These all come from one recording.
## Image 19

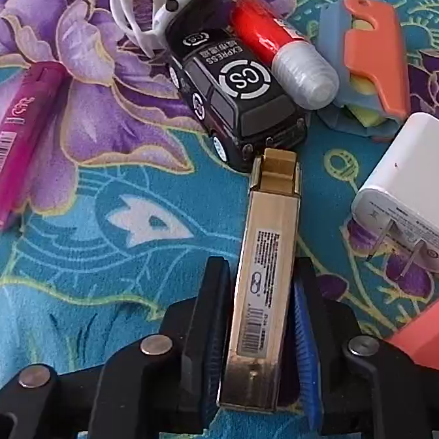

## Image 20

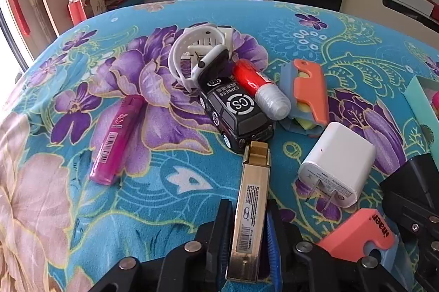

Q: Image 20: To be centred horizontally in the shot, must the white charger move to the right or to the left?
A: left
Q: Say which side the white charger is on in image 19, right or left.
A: right
